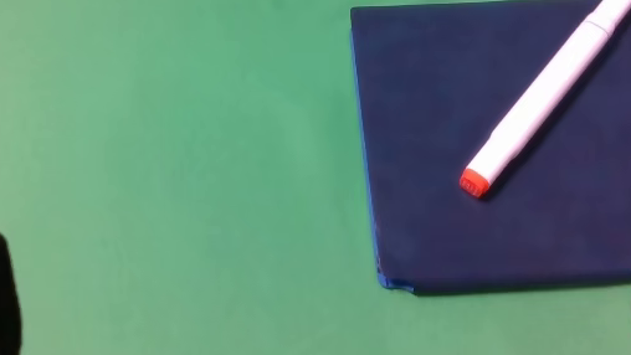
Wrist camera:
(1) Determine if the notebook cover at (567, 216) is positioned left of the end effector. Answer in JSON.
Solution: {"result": false}
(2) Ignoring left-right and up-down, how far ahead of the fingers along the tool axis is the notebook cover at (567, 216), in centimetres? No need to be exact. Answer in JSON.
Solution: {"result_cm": 21}
